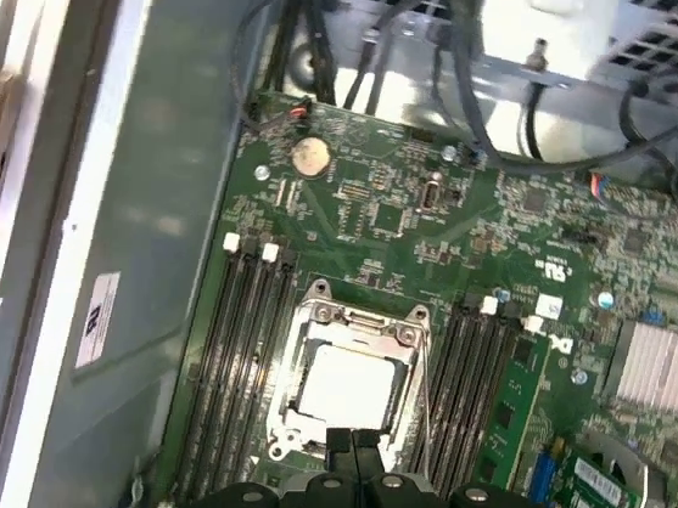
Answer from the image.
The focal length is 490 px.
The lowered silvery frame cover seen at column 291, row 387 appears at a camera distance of 10.2 inches.
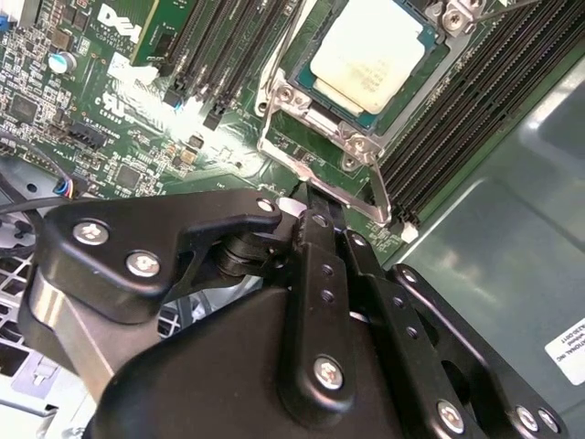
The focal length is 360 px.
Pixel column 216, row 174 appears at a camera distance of 8.0 inches.
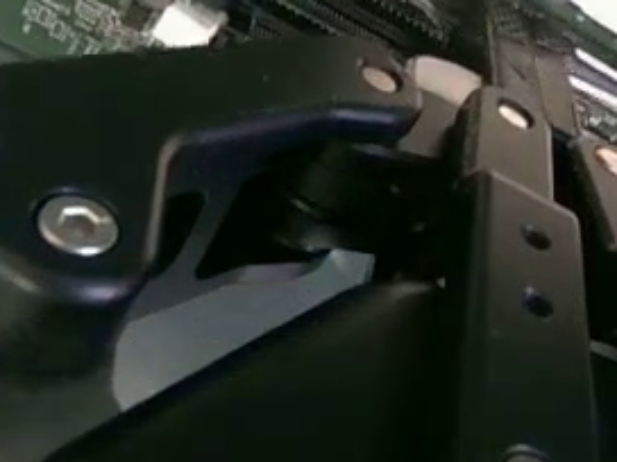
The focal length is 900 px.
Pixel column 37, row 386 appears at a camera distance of 2.9 inches.
